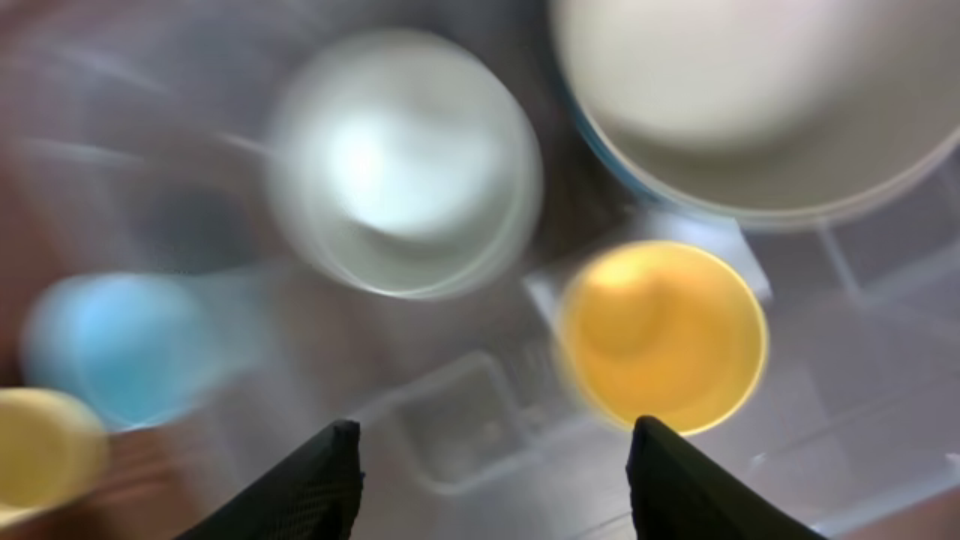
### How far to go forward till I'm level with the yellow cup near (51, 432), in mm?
That'd be 119 mm.

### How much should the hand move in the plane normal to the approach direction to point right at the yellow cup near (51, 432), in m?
It's 0.227 m to the left and 0.116 m down.

